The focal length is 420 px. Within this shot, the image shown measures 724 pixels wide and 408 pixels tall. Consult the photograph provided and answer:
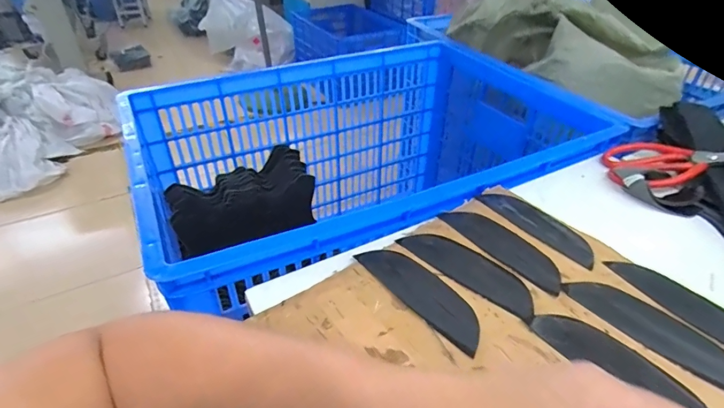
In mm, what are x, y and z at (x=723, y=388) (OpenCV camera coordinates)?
(278, 142, 325)

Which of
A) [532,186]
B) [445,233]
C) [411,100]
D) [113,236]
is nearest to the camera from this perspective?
[445,233]

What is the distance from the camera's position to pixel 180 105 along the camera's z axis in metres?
0.742

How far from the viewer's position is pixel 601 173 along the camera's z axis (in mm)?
569

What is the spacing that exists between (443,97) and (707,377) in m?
0.794

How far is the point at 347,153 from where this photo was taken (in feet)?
3.184

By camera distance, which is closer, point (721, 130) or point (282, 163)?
point (721, 130)

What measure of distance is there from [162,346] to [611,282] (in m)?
0.397

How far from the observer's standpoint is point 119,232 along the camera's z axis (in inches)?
69.72

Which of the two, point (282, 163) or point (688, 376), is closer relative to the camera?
point (688, 376)

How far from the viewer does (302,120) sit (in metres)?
0.881

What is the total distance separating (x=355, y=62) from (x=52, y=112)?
189.2 cm

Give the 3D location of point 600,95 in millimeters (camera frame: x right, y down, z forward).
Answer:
(459, -210, 814)

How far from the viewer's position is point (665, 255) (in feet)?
1.474

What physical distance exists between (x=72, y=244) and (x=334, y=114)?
1451 millimetres

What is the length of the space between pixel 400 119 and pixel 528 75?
29.8 cm

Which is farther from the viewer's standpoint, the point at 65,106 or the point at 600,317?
the point at 65,106

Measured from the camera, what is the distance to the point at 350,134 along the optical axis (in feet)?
3.109

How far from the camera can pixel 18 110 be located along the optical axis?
6.594 ft

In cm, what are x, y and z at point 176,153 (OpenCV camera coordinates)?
(-34.8, -9.4, 79.2)

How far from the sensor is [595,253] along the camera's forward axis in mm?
442

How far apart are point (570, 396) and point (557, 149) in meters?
0.487

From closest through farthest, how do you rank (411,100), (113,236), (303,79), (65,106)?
1. (303,79)
2. (411,100)
3. (113,236)
4. (65,106)
